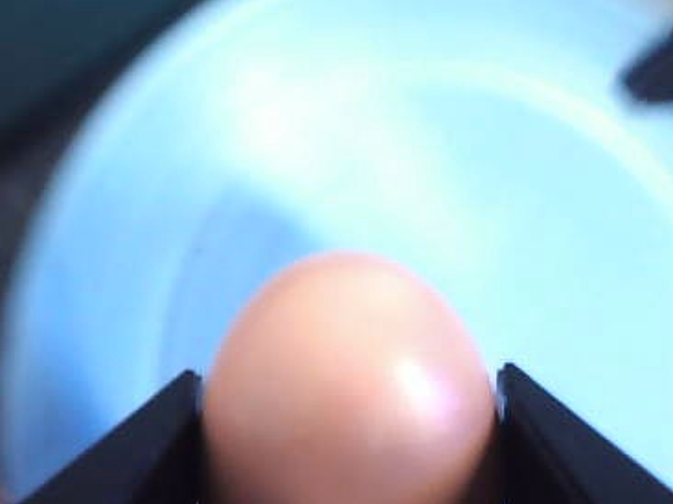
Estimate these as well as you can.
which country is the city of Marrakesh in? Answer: Marrakesh is in Morocco.
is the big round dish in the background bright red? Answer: No, it's light blue.
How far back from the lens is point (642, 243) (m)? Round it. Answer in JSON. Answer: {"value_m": 0.25}
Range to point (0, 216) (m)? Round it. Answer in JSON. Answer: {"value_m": 0.28}
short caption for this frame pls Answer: Gripper holding an egg over a dish
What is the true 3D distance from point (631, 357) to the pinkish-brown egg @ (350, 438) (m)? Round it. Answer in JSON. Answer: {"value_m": 0.16}
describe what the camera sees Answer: A smooth brownish egg-shaped object sits between two dark gripper fingers, with a blurry light blue round dish behind it.
